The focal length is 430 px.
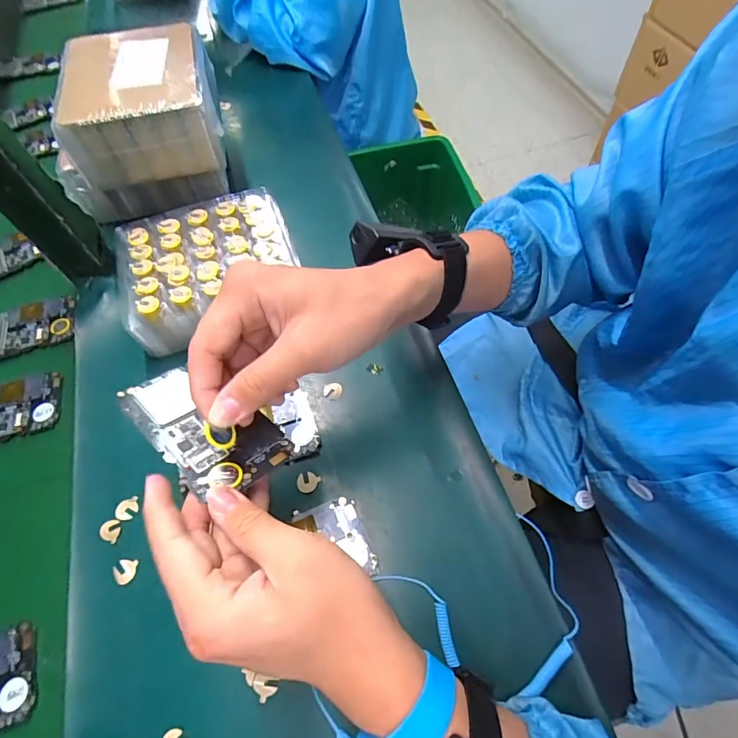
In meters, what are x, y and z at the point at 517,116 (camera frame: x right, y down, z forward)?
(0.574, -0.978, 1.645)

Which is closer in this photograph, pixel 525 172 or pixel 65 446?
pixel 65 446

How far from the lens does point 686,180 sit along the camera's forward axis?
0.211 metres

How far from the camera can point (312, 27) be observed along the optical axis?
2.124ft

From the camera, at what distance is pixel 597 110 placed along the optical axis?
1.730 m

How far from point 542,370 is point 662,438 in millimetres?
274

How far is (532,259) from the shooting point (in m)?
0.326

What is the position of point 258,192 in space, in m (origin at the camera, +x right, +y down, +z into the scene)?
(-0.125, -0.200, 0.482)

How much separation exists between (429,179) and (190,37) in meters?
0.529

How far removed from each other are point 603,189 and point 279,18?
0.630 m

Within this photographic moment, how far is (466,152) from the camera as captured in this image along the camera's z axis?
1703 mm

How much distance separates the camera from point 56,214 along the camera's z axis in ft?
1.336

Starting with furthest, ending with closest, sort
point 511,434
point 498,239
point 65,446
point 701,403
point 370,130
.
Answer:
1. point 370,130
2. point 511,434
3. point 65,446
4. point 498,239
5. point 701,403

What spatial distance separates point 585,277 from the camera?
1.138 feet

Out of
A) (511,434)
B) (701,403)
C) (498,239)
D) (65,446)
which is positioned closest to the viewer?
(701,403)

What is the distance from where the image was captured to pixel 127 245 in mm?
441

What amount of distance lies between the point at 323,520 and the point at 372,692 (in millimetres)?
152

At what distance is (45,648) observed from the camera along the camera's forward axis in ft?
1.084

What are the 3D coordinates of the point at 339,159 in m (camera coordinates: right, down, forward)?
(-0.040, -0.277, 0.564)

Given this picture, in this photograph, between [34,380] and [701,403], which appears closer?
[701,403]

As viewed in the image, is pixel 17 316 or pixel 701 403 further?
pixel 17 316

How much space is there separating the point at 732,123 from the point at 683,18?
45.59 inches

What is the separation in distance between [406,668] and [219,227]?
1.378 ft
